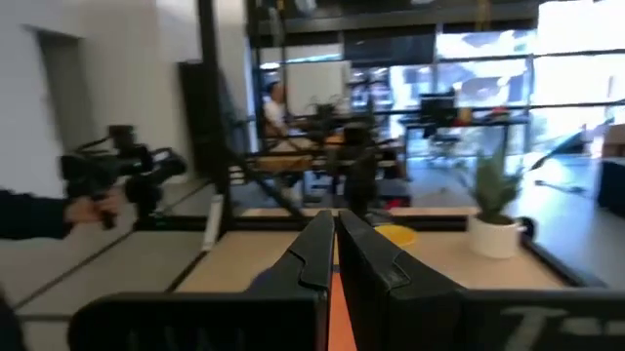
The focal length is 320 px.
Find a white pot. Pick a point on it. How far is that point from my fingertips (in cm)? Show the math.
Where the fingertips would meet: pixel (341, 228), depth ≈ 10.9 cm
White pot: pixel (493, 239), depth ≈ 67.1 cm
Forward = object depth − fingertip depth = 67.1 − 10.9 = 56.2 cm
Right of the fingertips ≈ 37.8 cm
Down from the fingertips ≈ 12.1 cm
Distance = √(forward² + right² + down²) = √(56.2² + 37.8² + 12.1²) = 68.8 cm
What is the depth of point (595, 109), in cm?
410.0
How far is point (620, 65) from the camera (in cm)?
390.1
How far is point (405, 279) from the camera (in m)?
0.06
